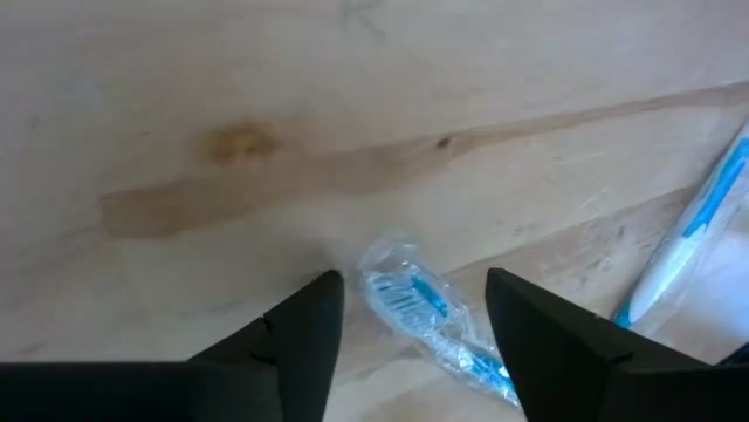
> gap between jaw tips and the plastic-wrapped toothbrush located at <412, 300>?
0.011 m.
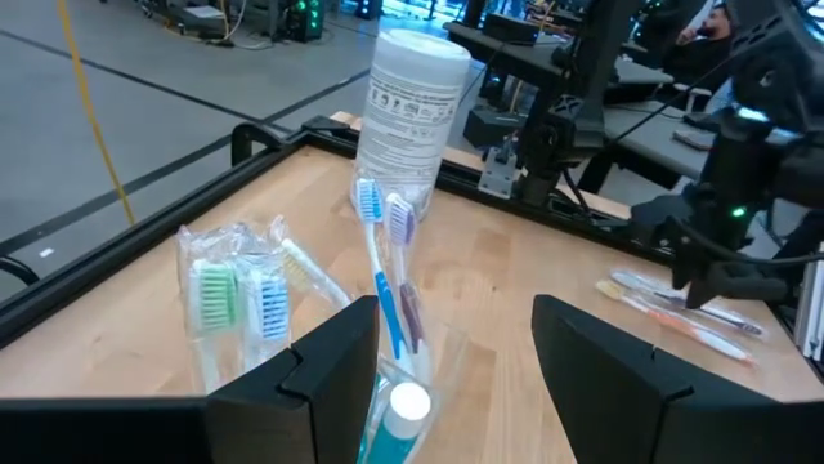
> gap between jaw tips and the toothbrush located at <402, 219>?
0.115 m.
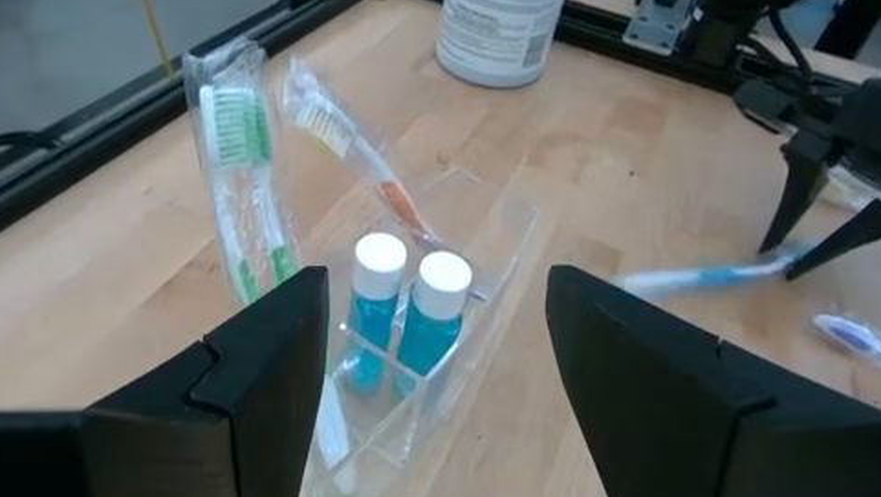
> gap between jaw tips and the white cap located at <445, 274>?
0.134 m.
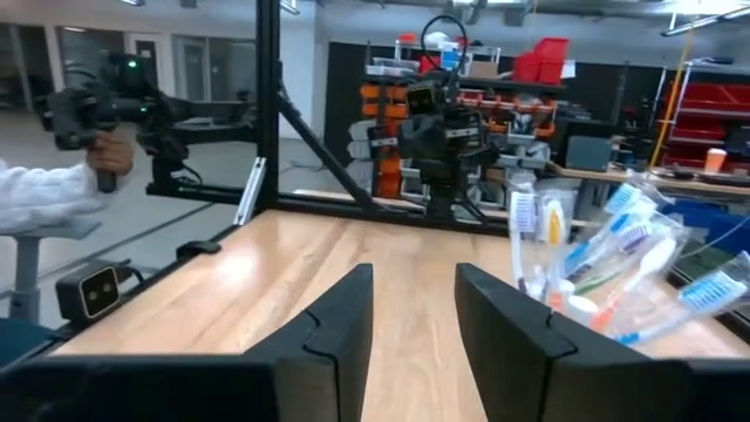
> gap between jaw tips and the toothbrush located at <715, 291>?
0.313 m.
